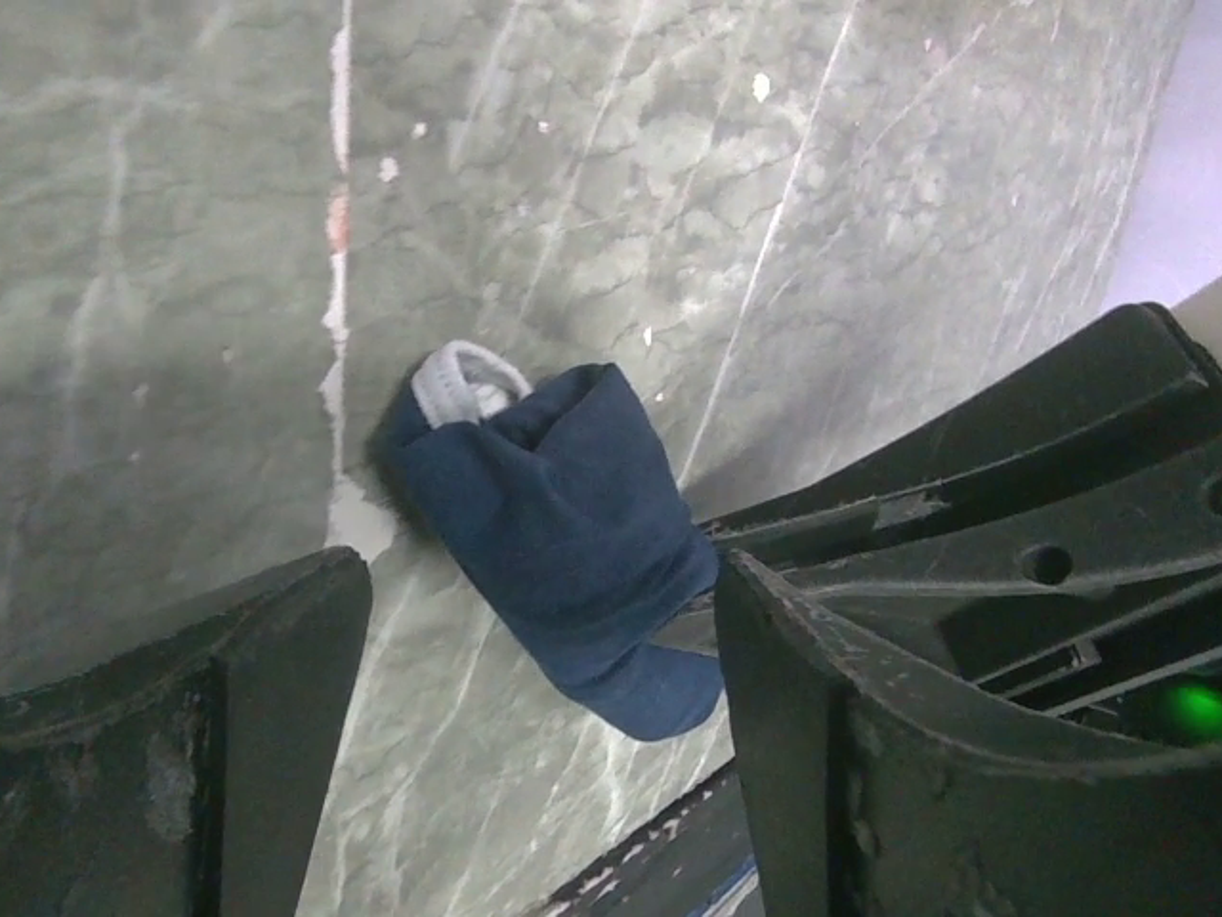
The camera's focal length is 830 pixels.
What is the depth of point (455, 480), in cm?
14.7
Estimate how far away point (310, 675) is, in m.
0.122
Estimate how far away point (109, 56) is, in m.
0.101
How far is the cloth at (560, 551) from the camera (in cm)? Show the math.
Real size ≈ 4.3 cm
Endpoints: (485, 596), (675, 485)
Apparent size = √((675 − 485)² + (596 − 485)²) = 220 px
Depth = focal length × real size / apparent size = 830 × 4.3 / 220 = 16.2 cm
